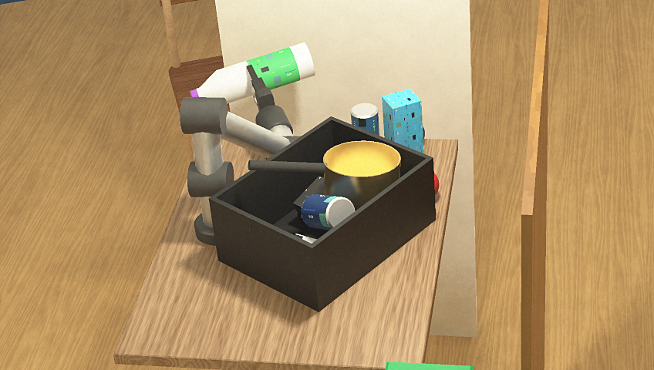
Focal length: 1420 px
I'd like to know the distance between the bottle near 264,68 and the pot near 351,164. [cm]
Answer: 46 centimetres.
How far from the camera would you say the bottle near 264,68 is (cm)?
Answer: 354 centimetres.
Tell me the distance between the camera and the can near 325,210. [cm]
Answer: 300 centimetres.
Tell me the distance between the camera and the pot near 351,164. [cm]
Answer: 321 centimetres.
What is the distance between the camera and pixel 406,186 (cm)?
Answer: 308 centimetres.
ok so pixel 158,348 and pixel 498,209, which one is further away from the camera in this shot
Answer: Pixel 498,209.
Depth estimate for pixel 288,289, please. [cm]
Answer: 302 centimetres.
